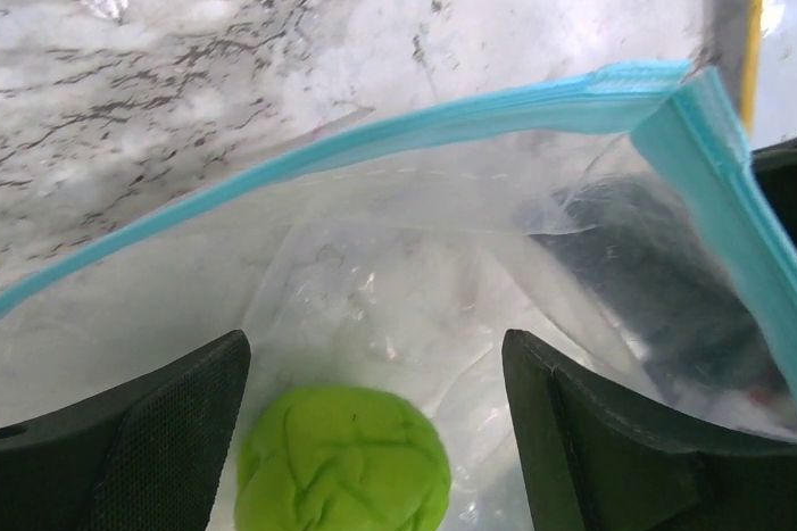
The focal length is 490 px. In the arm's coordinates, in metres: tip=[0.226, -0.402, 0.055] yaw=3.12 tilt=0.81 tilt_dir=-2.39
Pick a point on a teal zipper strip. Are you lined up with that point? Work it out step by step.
Teal zipper strip: pixel (489, 116)
Going straight down, the gripper lands at: (309, 298)
Offset right in the picture ≈ 0.076 m
Offset up in the picture ≈ 0.063 m
Picture right, in the arm's axes = (cos(yaw), sin(yaw)) = (cos(3.12), sin(3.12)) = (-1.000, 0.022)
Picture up, in the arm's axes = (-sin(yaw), cos(yaw)) = (-0.022, -1.000)
Move = offset right · picture right + offset up · picture up = 0.076 · (-1.000, 0.022) + 0.063 · (-0.022, -1.000) = (-0.077, -0.061) m
Goal = tip + move = (0.226, -0.402) + (-0.077, -0.061) = (0.149, -0.463) m
Distance to move = √((-0.077)² + (-0.061)²) = 0.098 m
Lined up (within 0.02 m)? 0.098 ≥ 0.02, so no
